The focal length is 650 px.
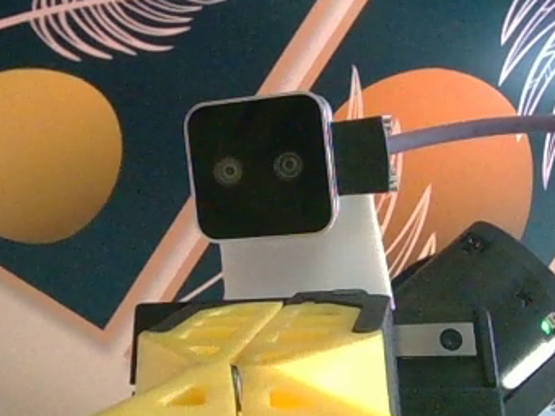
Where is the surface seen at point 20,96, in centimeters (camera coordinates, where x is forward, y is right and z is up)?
(61.7, -25.6, 11.1)

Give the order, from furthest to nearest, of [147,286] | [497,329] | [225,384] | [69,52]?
[147,286] → [69,52] → [497,329] → [225,384]

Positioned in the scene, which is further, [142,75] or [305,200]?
[142,75]

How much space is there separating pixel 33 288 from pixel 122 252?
0.099 m

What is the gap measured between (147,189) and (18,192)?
5.11 inches

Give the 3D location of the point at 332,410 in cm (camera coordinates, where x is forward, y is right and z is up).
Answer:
(7.9, 0.6, -2.4)

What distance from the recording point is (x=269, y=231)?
191 millimetres

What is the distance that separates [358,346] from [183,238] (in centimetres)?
54.6

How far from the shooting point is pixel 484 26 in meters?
0.648

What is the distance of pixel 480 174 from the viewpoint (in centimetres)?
67.3

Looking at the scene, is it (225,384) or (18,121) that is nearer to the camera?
(225,384)

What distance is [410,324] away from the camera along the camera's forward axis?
0.612 feet

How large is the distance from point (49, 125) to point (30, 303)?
18.1 cm

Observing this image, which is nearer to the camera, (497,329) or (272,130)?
(272,130)

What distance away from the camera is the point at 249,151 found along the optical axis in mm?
190

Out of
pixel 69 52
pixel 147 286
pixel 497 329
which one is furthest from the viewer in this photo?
pixel 147 286

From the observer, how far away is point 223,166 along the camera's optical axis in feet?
0.627

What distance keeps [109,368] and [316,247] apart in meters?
0.521

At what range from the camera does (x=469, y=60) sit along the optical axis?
2.140 ft

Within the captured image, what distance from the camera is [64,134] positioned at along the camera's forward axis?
627 millimetres

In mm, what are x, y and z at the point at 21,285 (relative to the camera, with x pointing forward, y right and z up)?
(640, -259, -79)

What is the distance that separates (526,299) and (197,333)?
0.152 metres

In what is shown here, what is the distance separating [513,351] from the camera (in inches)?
9.44
